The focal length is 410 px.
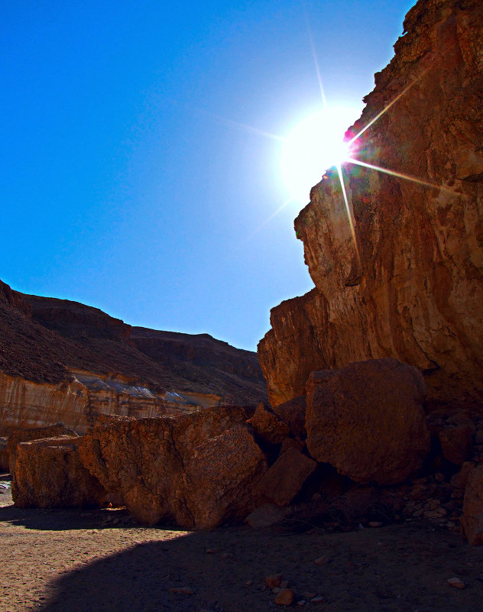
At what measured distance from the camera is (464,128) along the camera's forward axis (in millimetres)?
5379

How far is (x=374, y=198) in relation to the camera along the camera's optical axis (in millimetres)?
7832

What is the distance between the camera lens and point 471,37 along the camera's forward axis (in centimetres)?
540

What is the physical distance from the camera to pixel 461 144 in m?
5.50

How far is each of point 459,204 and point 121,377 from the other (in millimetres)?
36304

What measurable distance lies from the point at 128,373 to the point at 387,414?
39501 millimetres

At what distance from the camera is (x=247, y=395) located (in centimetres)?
5256

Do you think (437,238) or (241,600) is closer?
(241,600)

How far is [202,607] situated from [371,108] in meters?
8.45

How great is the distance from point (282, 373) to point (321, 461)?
10.8 meters

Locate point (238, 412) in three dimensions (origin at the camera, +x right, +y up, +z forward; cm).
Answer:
(-4, -165, 643)

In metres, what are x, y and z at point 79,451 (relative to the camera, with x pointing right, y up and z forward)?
(-2.77, -2.49, 7.08)

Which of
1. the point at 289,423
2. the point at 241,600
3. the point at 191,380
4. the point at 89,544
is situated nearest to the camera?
the point at 241,600

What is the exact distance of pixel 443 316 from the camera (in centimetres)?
650

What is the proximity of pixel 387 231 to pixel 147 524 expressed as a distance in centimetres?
610

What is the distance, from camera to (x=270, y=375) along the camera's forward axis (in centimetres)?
1647

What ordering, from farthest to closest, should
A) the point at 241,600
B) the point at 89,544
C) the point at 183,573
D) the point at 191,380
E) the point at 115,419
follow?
the point at 191,380 → the point at 115,419 → the point at 89,544 → the point at 183,573 → the point at 241,600

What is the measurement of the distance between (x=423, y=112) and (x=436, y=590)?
248 inches

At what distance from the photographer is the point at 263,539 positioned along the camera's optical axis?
4137 millimetres

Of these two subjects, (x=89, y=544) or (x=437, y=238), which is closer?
(x=89, y=544)

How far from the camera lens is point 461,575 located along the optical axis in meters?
2.65

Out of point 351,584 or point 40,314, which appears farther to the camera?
point 40,314

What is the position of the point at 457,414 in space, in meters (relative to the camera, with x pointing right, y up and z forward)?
(2.83, -1.42, 5.43)
